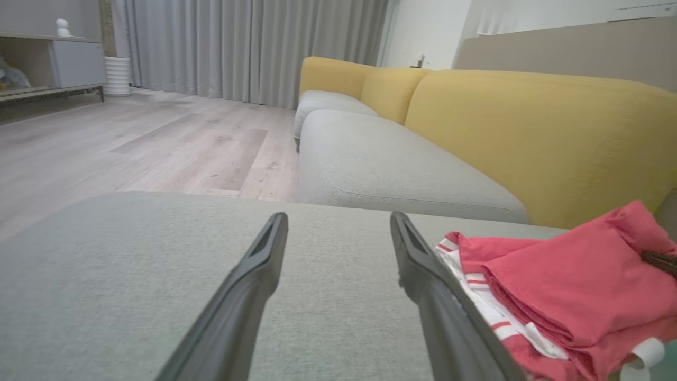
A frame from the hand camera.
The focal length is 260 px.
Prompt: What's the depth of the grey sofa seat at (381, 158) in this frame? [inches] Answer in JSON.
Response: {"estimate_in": 27.2}

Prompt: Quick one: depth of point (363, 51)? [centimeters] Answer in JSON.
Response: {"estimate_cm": 332.3}

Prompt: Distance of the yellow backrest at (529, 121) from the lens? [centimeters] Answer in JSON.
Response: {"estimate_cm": 73.3}

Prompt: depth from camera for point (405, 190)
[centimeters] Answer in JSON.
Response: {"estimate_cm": 58.0}

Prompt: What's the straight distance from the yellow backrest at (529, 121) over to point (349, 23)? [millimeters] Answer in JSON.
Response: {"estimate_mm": 3150}

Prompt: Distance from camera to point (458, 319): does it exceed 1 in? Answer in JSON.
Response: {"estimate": true}

